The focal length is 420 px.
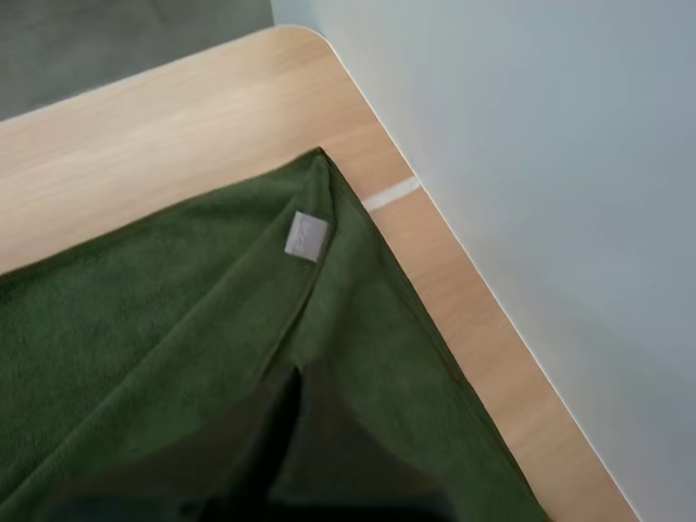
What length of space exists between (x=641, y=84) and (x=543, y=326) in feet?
0.594

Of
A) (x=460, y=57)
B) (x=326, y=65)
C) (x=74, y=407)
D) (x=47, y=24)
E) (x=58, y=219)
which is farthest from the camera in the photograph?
(x=47, y=24)

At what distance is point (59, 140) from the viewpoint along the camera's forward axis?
14.81 inches

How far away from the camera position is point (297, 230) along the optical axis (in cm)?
32.5

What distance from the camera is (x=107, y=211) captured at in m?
0.354

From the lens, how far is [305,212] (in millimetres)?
350

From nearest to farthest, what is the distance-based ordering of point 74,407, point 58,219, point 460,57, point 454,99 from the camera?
point 460,57
point 454,99
point 74,407
point 58,219

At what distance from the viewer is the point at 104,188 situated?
0.362 m

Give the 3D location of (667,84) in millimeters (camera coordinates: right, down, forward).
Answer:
(106, -61, 140)

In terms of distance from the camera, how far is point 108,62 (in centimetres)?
130.9

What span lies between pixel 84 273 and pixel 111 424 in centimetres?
12.1

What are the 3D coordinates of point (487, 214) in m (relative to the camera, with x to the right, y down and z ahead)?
(0.093, -0.034, 0.290)

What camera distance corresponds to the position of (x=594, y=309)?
232 millimetres

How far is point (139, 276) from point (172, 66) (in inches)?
8.55

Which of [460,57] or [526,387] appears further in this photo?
[526,387]

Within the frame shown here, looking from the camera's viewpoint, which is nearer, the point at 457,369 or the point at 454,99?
the point at 454,99

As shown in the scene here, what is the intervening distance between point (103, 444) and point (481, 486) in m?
0.262

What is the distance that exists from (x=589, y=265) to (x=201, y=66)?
385 millimetres

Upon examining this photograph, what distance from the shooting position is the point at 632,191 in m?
0.174

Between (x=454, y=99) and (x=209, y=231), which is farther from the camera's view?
(x=209, y=231)

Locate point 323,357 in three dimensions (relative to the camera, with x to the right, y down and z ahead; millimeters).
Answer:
(-22, 70, 317)

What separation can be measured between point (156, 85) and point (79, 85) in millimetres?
1151

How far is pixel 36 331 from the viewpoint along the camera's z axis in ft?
1.030
